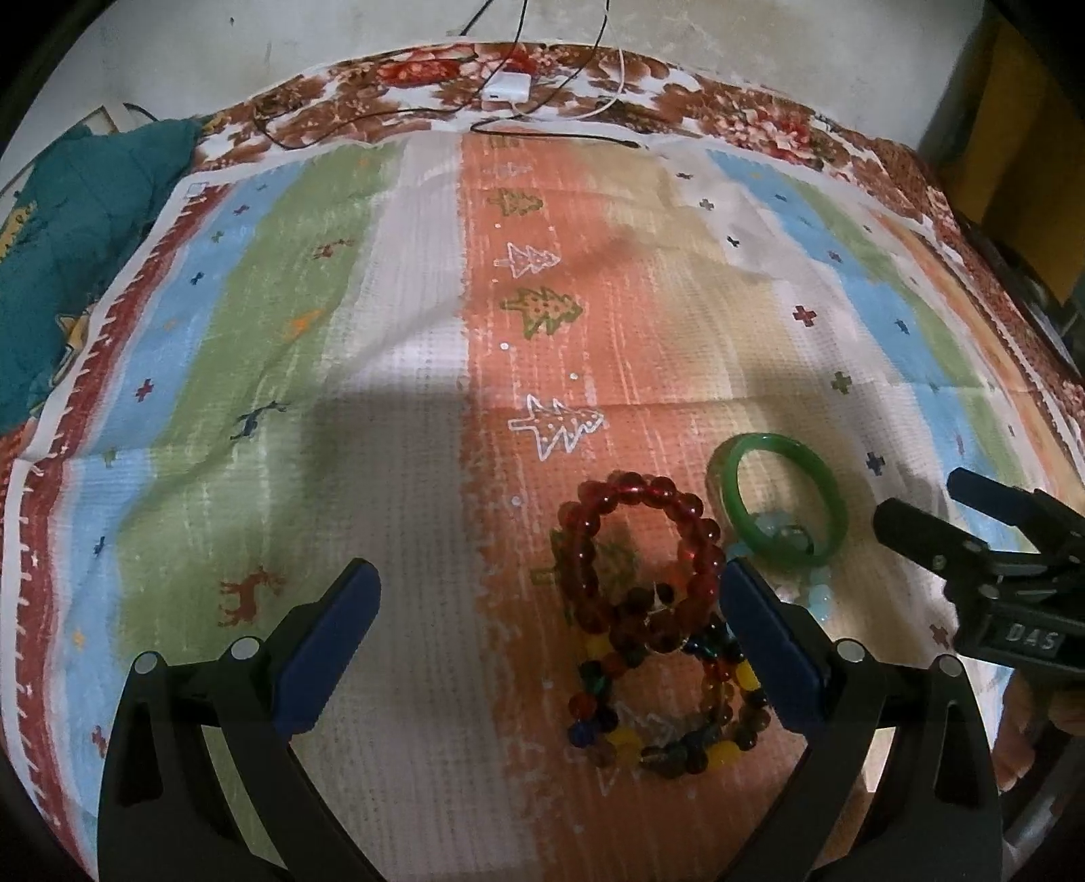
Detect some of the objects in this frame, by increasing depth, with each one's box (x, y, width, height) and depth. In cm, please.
- multicolored bead bracelet: [558, 473, 213, 305], 13.0 cm
- red bead bracelet: [558, 472, 167, 181], 13.4 cm
- green jade bangle: [709, 433, 139, 137], 18.4 cm

